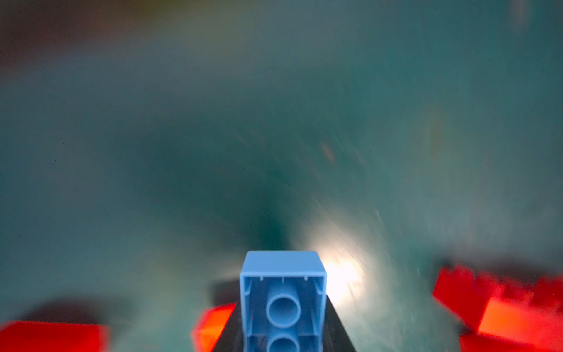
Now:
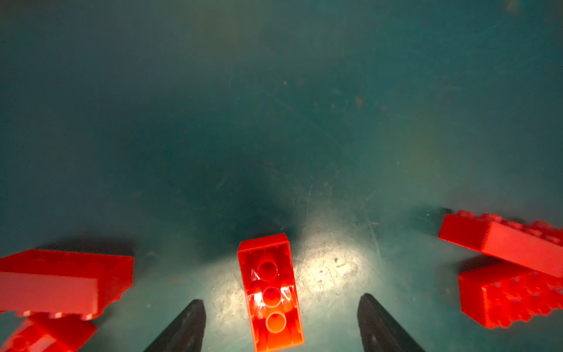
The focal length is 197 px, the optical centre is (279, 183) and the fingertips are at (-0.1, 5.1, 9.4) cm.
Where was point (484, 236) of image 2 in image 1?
[482, 312]
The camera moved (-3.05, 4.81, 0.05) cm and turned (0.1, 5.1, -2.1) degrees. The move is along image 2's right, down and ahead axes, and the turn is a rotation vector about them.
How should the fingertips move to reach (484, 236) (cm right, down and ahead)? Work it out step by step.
Same point in image 1: (482, 312)
Lens distortion: small
Without the rotation = (482, 312) rotated by (-0.1, -5.1, 2.1) degrees = (445, 309)
Disparity in y = 309 − 236 = 73 px
Pixels from centre = 309 − 183 = 126 px
Depth = (focal length × move down − pixels from centre × move ahead) ÷ disparity = (197 × 4.81 − 126 × 0.05) ÷ 73 = (947.57 − 6.3) ÷ 73 = 941.27 ÷ 73 = 12.9 cm
Right of the camera ≈ 13.5 cm
Down from the camera ≈ 3.2 cm
From the fingertips = (right, down, depth) − fingertips = (13.5, 3.2, 12.9) − (-0.1, 5.1, 9.4) = (13.6, -1.9, 3.5) cm
If I closed now, would that point be between the fingertips? no
